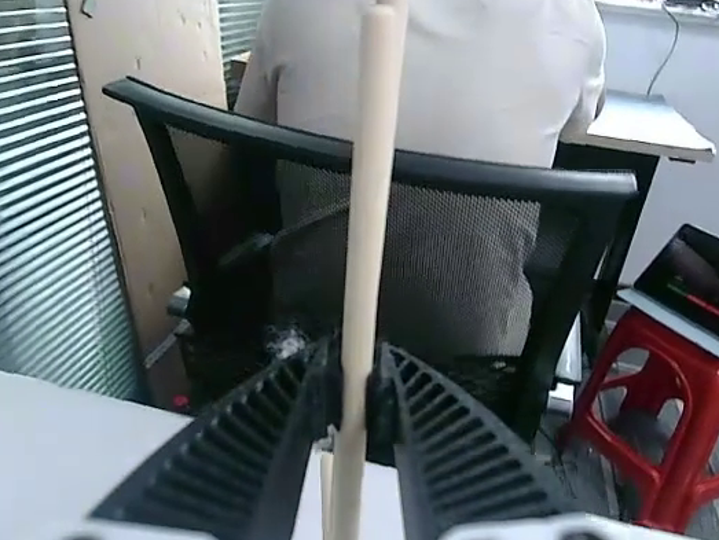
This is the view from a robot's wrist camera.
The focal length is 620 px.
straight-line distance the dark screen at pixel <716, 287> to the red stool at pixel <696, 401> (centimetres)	23
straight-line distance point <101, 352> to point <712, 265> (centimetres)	121
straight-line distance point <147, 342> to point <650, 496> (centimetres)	109
